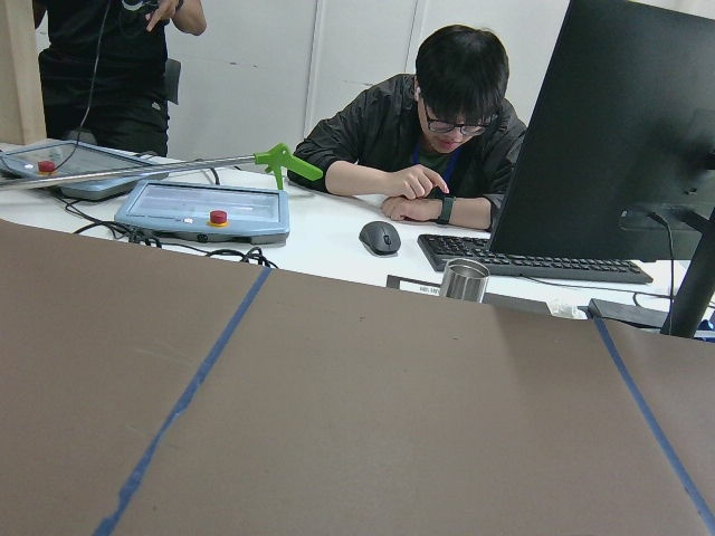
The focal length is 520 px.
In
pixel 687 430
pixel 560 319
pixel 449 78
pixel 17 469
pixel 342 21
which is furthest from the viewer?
pixel 342 21

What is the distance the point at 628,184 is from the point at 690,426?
1.062 ft

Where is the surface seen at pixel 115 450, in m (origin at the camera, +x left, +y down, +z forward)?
(0.167, 0.127, 0.354)

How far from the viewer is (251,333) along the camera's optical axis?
0.501 meters

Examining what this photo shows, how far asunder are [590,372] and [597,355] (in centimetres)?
3.9

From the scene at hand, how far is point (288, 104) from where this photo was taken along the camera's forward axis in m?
2.445

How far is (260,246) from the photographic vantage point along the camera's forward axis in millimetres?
907

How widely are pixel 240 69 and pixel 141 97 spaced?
0.924 meters

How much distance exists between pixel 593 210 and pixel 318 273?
421 millimetres

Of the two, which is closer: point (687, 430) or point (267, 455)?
point (267, 455)

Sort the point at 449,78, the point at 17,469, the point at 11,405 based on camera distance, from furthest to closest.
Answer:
the point at 449,78 > the point at 11,405 > the point at 17,469

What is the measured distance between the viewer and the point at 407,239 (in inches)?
40.91

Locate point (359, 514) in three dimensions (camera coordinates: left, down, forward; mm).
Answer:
(0, 162, 337)

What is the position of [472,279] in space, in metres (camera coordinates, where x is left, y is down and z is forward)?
(-0.143, 0.017, 0.651)

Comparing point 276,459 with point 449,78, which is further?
point 449,78

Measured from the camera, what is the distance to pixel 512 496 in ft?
1.207

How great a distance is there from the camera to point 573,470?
39.9cm

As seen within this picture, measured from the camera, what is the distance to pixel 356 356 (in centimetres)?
49.2

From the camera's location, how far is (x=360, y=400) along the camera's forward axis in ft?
1.433

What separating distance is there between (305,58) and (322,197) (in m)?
1.414

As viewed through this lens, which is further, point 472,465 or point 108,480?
point 472,465

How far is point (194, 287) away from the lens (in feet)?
1.846

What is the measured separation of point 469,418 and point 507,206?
1.018ft
